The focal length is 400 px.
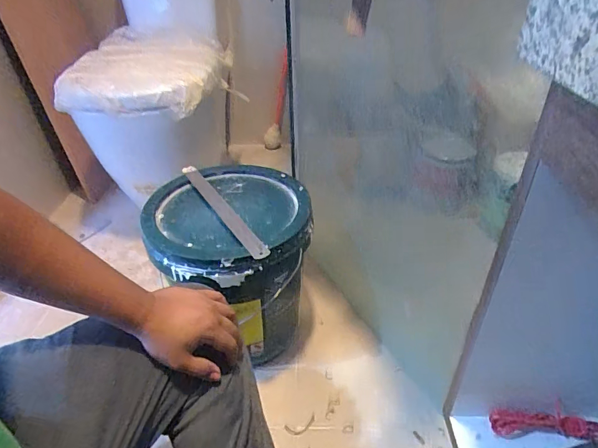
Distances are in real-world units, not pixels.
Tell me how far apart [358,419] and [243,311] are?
303 millimetres

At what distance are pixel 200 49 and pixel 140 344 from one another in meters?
0.912

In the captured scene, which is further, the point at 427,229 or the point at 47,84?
the point at 427,229

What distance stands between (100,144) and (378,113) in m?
0.802

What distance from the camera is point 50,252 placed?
1.463ft

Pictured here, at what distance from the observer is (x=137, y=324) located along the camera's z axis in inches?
18.92

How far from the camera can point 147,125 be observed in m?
0.959

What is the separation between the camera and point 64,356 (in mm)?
476

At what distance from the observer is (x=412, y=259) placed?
1396mm

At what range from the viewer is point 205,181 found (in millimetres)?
825

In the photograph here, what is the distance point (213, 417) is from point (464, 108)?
1.134 m

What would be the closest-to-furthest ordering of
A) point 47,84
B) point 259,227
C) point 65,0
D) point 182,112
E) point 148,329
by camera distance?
point 148,329 → point 259,227 → point 182,112 → point 47,84 → point 65,0

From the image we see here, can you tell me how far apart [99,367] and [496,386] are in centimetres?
51.4

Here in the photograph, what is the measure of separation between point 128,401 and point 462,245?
3.568ft

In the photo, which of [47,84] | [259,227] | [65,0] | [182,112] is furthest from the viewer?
[65,0]

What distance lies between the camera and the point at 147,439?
0.483m

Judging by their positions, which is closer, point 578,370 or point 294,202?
point 578,370

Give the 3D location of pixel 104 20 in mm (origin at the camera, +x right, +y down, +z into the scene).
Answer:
(-610, -636, 1255)

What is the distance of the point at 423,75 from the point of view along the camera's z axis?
1.138 m

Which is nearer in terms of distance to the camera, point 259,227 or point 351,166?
point 259,227

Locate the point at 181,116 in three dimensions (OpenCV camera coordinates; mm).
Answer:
(-281, -258, 959)

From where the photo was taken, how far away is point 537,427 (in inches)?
21.67

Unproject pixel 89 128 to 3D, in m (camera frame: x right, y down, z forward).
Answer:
(-0.507, -0.230, 0.972)
